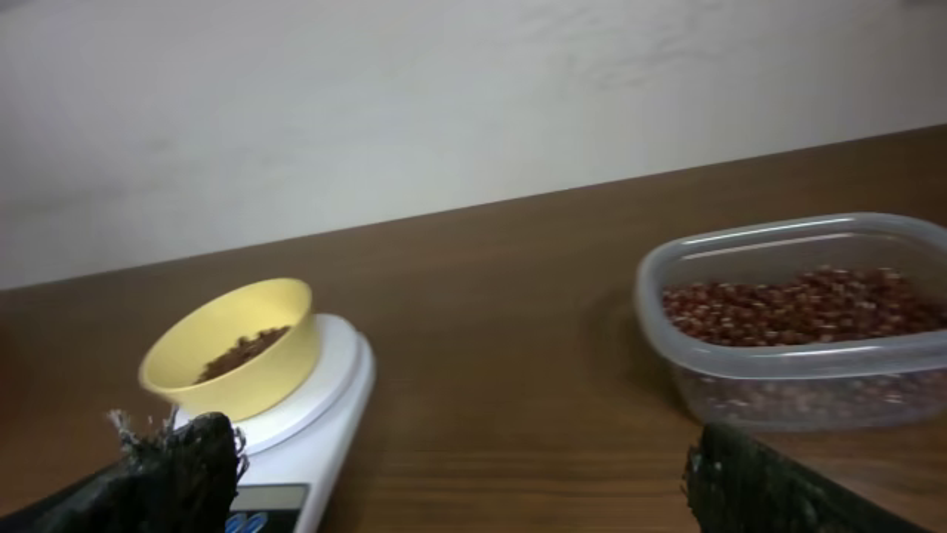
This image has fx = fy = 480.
How far apart sideways are the gripper tips and the scale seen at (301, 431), and in what direction? -> left by 4.4 inches
In which lateral direction, left or right, does the bowl seen at (271, 304) sit relative to the gripper? -> left
How much approach distance remains between the fingertips and the scale? -> about 6.6 inches
Would the gripper still be short of the bowl seen at (271, 304) after advancing 7.4 inches in the direction it points? -> yes
